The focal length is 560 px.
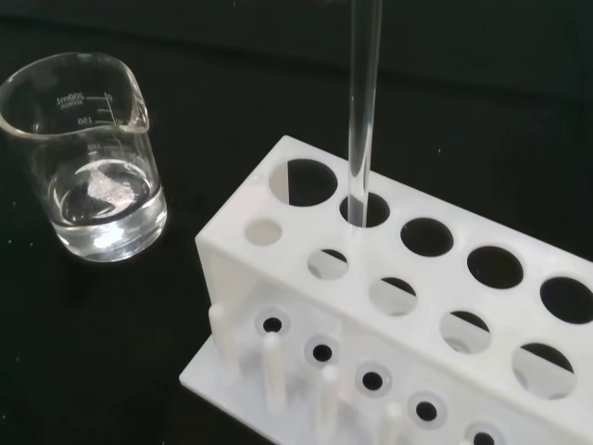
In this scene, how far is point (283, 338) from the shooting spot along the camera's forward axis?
29.8cm

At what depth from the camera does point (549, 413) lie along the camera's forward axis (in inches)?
7.42

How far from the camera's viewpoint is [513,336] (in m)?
0.206

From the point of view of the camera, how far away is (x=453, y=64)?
45.7 cm

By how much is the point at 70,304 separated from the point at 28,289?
28 millimetres

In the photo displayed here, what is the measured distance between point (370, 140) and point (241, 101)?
23.9 cm

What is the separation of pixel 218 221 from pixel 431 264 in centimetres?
9.0

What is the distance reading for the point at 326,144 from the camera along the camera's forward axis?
0.398 m

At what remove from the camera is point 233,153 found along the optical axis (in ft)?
1.282

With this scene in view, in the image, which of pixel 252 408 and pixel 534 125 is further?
pixel 534 125

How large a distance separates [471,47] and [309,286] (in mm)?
334

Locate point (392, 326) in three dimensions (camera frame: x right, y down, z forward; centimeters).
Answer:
(3.4, 3.8, 20.8)

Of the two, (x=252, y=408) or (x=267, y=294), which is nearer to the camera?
(x=252, y=408)

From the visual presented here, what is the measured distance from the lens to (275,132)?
1.328 feet

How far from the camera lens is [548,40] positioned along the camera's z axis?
1.576 ft

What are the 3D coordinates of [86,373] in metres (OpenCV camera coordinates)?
(-0.108, 0.076, 0.290)

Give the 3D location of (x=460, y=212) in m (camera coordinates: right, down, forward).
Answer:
(0.069, -0.005, 0.243)

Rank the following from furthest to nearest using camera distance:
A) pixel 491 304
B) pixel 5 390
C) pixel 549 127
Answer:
pixel 549 127 > pixel 5 390 > pixel 491 304

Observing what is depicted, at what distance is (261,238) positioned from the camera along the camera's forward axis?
0.799 feet

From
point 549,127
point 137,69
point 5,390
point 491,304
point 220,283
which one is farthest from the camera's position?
point 137,69

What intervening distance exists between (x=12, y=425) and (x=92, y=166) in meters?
0.130

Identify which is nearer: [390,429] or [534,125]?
[390,429]

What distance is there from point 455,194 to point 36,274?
0.260 meters
